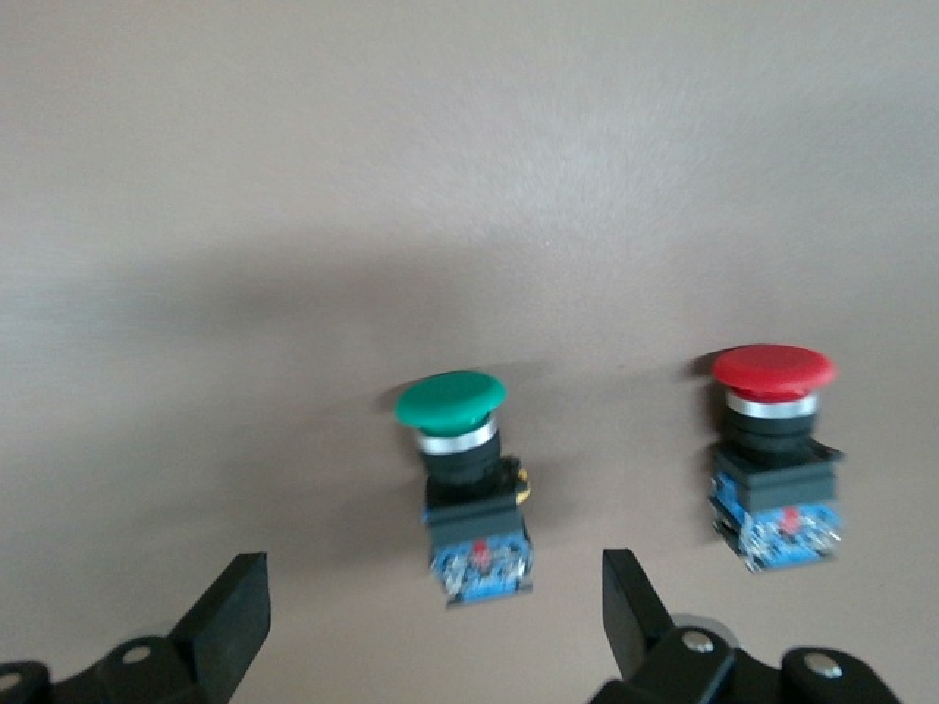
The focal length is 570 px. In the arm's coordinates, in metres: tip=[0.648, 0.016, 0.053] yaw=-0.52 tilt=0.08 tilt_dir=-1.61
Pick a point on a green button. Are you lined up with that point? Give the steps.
Green button: pixel (455, 475)
Where the gripper would land: (436, 519)
Gap right in the picture: about 0.007 m
Gap up in the picture: about 0.014 m
Picture right, in the arm's axes = (cos(yaw), sin(yaw)) = (cos(-0.52), sin(-0.52)) = (0.868, -0.497)
Picture up, in the arm's axes = (-sin(yaw), cos(yaw)) = (0.497, 0.868)
Move = gap right * picture right + gap up * picture up = 0.007 * (0.868, -0.497) + 0.014 * (0.497, 0.868) = (0.013, 0.009) m
New position = tip + move = (0.648, 0.016) + (0.013, 0.009) = (0.661, 0.025) m
Distance to move = sqrt(0.013^2 + 0.009^2) = 0.016 m
Lined up (within 0.02 m)? 0.016 < 0.02, so yes
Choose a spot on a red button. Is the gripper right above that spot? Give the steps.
Red button: pixel (772, 442)
Where the gripper would land: (436, 519)
Gap right in the picture: about 0.115 m
Gap up in the picture: about 0.023 m
Picture right, in the arm's axes = (cos(yaw), sin(yaw)) = (cos(-0.52), sin(-0.52)) = (0.868, -0.497)
Picture up, in the arm's axes = (-sin(yaw), cos(yaw)) = (0.497, 0.868)
Move = gap right * picture right + gap up * picture up = 0.115 * (0.868, -0.497) + 0.023 * (0.497, 0.868) = (0.111, -0.037) m
New position = tip + move = (0.648, 0.016) + (0.111, -0.037) = (0.759, -0.021) m
Distance to move = sqrt(0.111^2 + (-0.037)^2) = 0.117 m
Lined up (within 0.02 m)? 0.117 >= 0.02, so no
